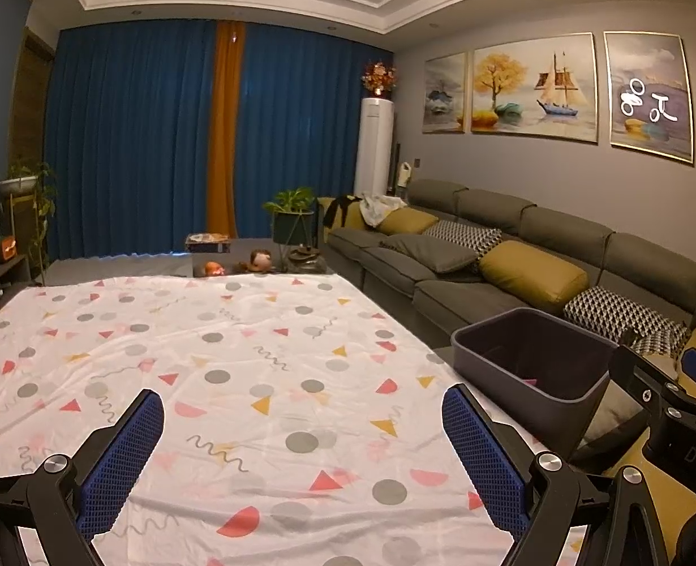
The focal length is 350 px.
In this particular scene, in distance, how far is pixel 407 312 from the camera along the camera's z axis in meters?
1.925

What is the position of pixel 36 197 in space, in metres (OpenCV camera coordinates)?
(-1.992, -0.600, 1.508)

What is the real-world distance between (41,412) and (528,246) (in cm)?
217.8

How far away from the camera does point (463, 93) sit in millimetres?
2575

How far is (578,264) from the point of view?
1666 mm

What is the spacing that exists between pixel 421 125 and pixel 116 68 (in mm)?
3037

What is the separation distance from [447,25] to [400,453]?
3409mm

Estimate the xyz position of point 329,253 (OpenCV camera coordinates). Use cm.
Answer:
(-15.8, -25.1, 291.4)

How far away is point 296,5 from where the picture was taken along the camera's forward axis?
2.430 metres

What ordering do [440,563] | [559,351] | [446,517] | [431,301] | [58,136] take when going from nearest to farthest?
[440,563] → [446,517] → [559,351] → [431,301] → [58,136]

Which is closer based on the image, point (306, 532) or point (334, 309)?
point (306, 532)

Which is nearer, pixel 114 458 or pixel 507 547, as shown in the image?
pixel 114 458

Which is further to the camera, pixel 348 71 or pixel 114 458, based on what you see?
pixel 348 71

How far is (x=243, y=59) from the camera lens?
2.763m

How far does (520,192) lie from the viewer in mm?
2223

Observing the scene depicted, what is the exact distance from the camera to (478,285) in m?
1.855

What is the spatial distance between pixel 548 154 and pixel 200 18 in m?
3.263

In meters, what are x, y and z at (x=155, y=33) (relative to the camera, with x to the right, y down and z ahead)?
(-1.730, -2.457, 2.281)

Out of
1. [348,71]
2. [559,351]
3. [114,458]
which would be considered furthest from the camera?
[348,71]

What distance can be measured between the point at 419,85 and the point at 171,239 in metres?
2.929

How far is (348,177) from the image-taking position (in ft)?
11.912

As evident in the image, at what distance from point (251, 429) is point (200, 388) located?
9.4cm

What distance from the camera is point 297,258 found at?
3.799 feet
